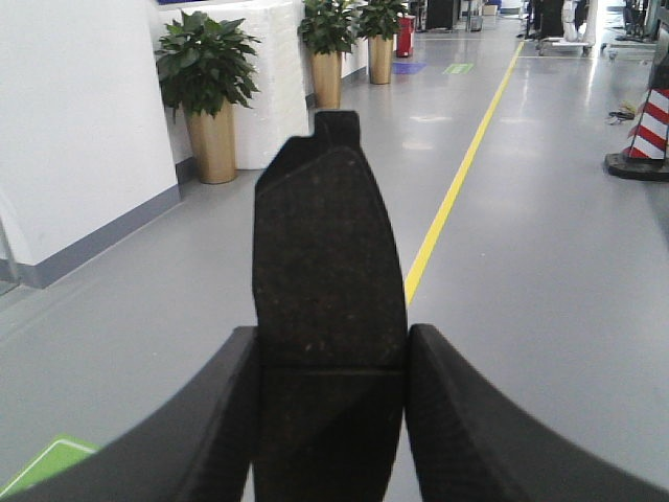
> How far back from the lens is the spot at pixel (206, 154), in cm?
~316.9 centimetres
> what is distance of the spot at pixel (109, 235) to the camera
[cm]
~252.5 centimetres
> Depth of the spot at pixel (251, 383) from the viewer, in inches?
~4.3 inches
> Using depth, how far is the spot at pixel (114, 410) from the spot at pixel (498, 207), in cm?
~201.9 centimetres
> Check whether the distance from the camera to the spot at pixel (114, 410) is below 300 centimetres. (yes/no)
Yes
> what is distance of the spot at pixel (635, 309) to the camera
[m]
~1.886 metres
